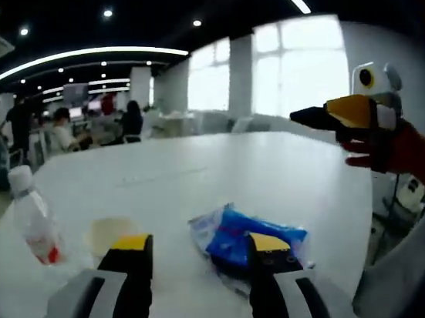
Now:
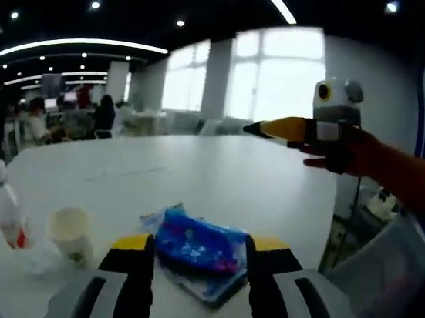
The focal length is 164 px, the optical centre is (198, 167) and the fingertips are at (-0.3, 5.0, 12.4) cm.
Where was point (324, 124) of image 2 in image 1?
[383, 108]
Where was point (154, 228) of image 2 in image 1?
[211, 231]
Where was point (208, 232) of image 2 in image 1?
[267, 232]
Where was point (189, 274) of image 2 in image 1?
[247, 278]
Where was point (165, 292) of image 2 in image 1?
[217, 297]
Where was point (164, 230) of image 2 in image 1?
[222, 233]
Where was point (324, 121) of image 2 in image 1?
[383, 105]
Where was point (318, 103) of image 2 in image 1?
[362, 91]
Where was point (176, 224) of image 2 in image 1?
[233, 226]
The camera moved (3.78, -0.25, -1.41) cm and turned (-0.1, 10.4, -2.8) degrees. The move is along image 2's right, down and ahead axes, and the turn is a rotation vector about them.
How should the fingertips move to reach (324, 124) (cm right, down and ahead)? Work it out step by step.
Same point in image 1: (383, 108)
Lens distortion: too large to triangulate
Estimated depth ≈ 13.4 cm
Right of the camera ≈ 13.6 cm
Down from the camera ≈ -4.6 cm
Offset = (right, down, depth) - fingertips = (13.6, -4.6, 13.4) - (-0.3, 5.0, 12.4) = (13.9, -9.6, 1.0) cm
Would closing now pinch that exact spot? no
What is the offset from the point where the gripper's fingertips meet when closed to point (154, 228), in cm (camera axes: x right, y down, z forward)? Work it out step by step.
Same point in image 1: (211, 231)
Lens distortion: too large to triangulate
Estimated depth ≈ 28.5 cm
Right of the camera ≈ -8.3 cm
Down from the camera ≈ 11.5 cm
Offset = (right, down, depth) - fingertips = (-8.3, 11.5, 28.5) - (-0.3, 5.0, 12.4) = (-8.0, 6.5, 16.1) cm
Would closing now pinch that exact spot? no
